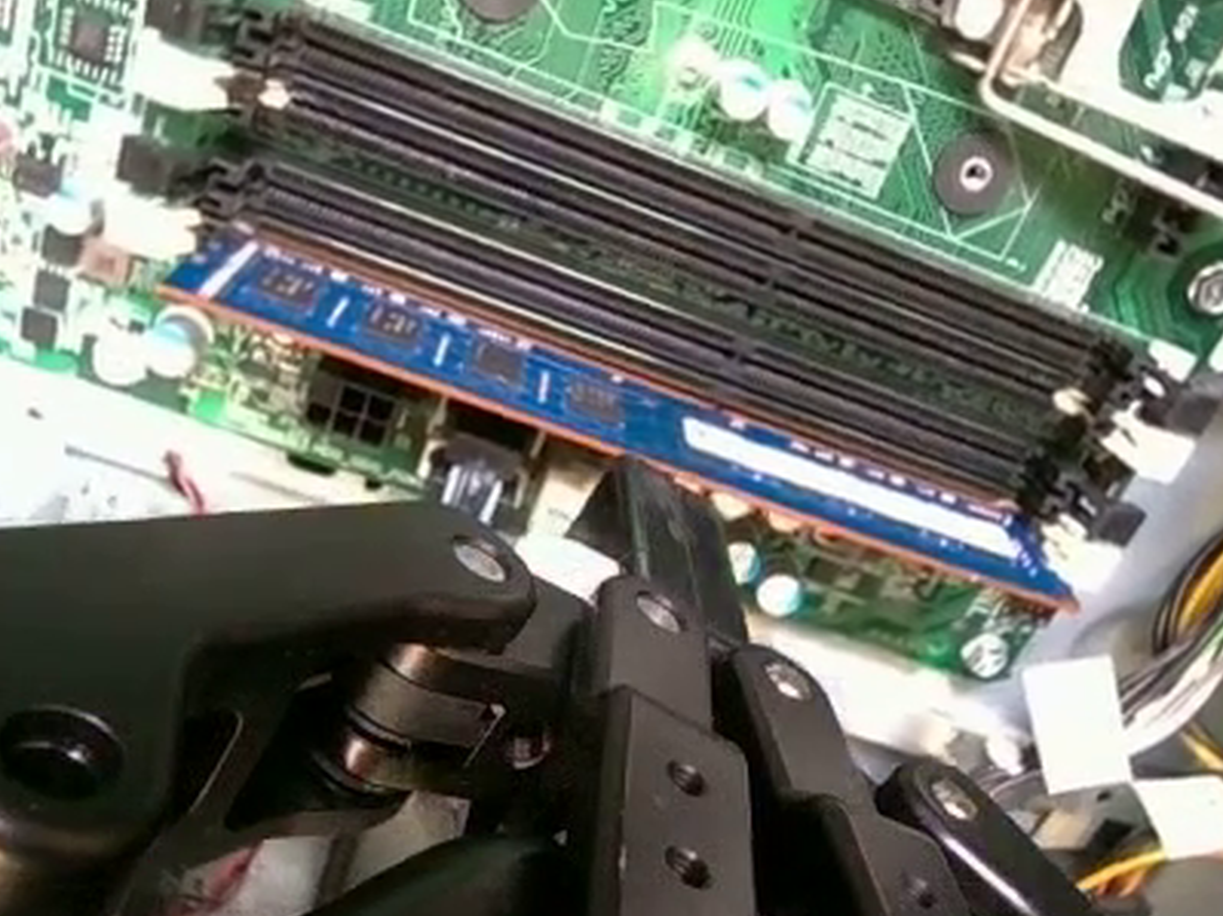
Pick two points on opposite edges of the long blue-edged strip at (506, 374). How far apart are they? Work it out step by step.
Actual size ≈ 13.1 cm
Endpoints: (192, 261), (1048, 570)
Size in the image = sqrt((1048 - 192)^2 + (570 - 261)^2) = 910 px
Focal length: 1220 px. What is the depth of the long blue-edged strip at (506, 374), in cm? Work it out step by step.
Depth = focal length * actual size / size in the image = 1220 * 13.1 / 910 = 17.6 cm
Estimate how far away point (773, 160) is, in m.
0.178
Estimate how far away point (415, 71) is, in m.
0.167
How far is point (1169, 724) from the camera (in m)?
0.211
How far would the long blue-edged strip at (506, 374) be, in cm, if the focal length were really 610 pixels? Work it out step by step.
Depth = focal length * actual size / size in the image = 610 * 13.1 / 910 = 8.8 cm
